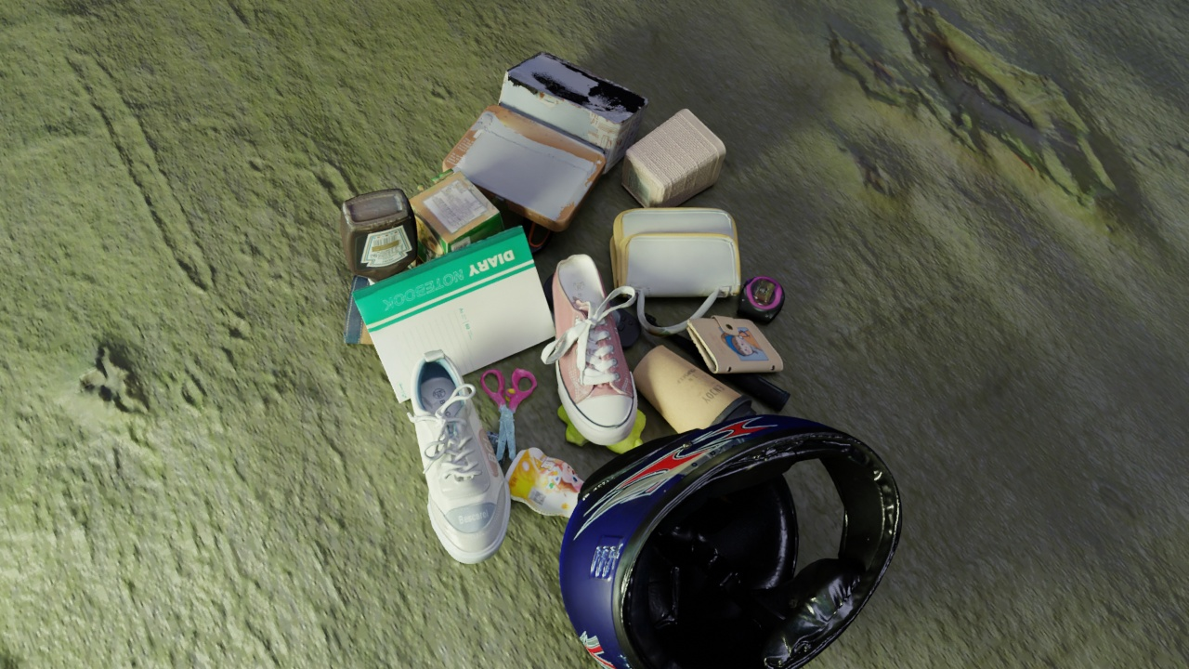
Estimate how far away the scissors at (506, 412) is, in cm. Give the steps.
Edges: (494, 368), (512, 459)
Real size parallel to the image plane: about 10.9 cm
Size in the image = sqrt((512 - 494)^2 + (459 - 368)^2) = 93 px
Focal length: about 850 px
Distance from the camera = focal length * real size / size in the image = 850 * 10.9 / 93 = 99.6 cm
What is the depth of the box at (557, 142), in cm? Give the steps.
Edges: (600, 78), (511, 210)
Real size parallel to the image plane: about 20.8 cm
Size in the image = sqrt((600 - 511)^2 + (210 - 78)^2) = 159 px
Distance from the camera = focal length * real size / size in the image = 850 * 20.8 / 159 = 111.2 cm
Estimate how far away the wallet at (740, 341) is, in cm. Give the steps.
Edges: (688, 321), (782, 370)
Real size parallel to the image plane: about 13.0 cm
Size in the image = sqrt((782 - 688)^2 + (370 - 321)^2) = 106 px
Distance from the camera = focal length * real size / size in the image = 850 * 13.0 / 106 = 104.2 cm
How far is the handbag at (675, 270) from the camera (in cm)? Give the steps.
Edges: (611, 270), (740, 270)
Real size parallel to the image plane: about 16.5 cm
Size in the image = 740 - 611 = 129 px
Distance from the camera = focal length * real size / size in the image = 850 * 16.5 / 129 = 108.7 cm
